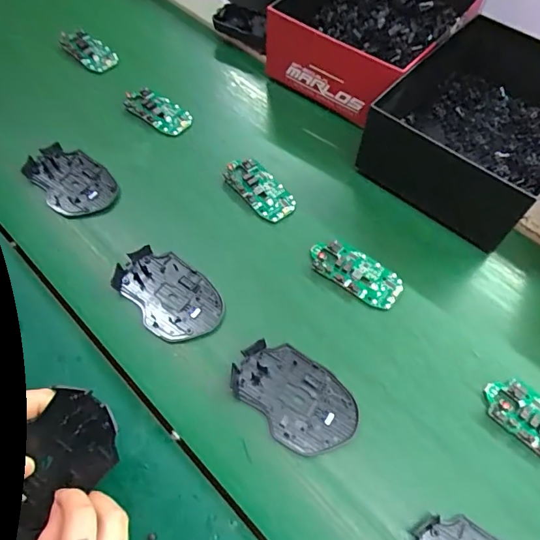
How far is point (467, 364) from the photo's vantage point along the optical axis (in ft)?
1.38

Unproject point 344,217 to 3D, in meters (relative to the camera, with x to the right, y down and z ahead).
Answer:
(0.084, -0.059, 0.499)

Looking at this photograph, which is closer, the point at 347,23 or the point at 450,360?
the point at 450,360

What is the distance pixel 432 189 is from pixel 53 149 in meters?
0.44

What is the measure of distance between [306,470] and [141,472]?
0.445ft

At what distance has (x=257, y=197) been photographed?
507mm

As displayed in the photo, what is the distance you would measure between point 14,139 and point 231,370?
39.4 cm

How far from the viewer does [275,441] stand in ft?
1.26

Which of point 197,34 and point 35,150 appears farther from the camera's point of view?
point 197,34

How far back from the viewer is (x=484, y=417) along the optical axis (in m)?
0.40

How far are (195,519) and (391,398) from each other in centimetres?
19.4

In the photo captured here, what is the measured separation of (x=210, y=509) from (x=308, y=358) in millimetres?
150

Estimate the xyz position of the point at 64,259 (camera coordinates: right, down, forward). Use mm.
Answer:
(-218, -11, 473)

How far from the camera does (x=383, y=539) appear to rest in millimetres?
349

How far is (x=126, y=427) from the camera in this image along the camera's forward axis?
1.251ft

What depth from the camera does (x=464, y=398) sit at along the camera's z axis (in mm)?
405

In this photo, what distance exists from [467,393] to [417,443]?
0.07 meters

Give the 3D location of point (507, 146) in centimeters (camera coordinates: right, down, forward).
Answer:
(28.7, -14.9, 53.7)

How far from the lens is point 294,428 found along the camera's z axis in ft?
1.27

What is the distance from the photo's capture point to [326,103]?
0.58m

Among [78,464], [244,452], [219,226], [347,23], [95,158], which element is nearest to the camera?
[78,464]

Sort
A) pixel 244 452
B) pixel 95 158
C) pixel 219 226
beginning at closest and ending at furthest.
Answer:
pixel 244 452 → pixel 219 226 → pixel 95 158

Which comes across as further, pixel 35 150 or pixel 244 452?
pixel 35 150
